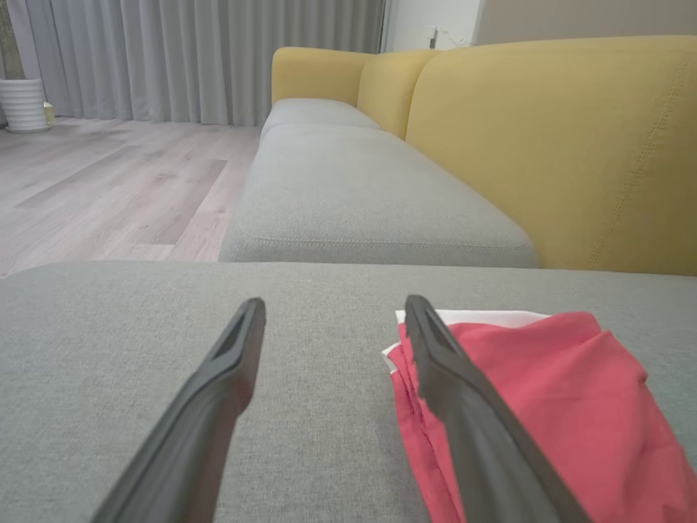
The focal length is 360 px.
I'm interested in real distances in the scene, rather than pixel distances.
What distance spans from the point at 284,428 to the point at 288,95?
2771mm

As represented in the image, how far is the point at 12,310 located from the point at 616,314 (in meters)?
0.576

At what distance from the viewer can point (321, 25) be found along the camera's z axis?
10.549ft

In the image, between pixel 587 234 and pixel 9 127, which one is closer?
pixel 587 234

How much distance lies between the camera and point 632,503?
5.65 inches

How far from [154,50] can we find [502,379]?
3.915 metres

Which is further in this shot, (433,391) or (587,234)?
(587,234)

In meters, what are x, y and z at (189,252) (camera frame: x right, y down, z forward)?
(-0.534, -0.031, 1.170)

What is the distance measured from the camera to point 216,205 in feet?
5.120

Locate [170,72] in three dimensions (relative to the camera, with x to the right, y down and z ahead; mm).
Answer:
(-1615, -1717, 3168)

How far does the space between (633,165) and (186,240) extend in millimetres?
1221

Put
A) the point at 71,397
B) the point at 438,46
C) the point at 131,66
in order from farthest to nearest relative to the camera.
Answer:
the point at 131,66 → the point at 438,46 → the point at 71,397

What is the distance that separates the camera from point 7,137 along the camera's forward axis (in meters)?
2.344

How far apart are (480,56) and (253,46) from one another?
2.833m

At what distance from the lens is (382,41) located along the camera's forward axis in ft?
10.580

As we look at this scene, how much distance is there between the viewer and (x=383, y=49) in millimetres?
3128

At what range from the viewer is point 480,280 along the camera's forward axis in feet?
1.357

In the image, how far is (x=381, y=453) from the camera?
0.201 meters

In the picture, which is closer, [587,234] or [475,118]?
[587,234]

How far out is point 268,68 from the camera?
3.303 m

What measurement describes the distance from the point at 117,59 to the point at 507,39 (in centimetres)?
326.4

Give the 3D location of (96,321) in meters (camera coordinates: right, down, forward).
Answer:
(-0.214, 0.051, 0.286)

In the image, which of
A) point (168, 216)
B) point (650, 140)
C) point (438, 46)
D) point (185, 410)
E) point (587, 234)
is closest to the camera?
point (185, 410)
